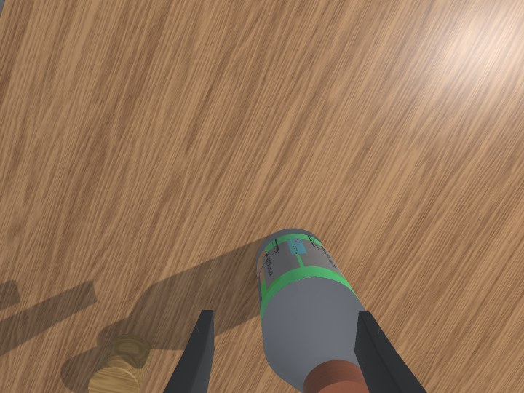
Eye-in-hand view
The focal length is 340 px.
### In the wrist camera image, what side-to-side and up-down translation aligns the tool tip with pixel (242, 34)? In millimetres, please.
Move 21 millimeters left and 121 millimeters up to align with pixel (242, 34).

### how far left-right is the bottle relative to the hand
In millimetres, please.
16 millimeters right.

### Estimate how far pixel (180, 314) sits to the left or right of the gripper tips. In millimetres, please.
Looks like 78 millimeters left.

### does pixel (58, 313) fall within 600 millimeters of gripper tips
yes

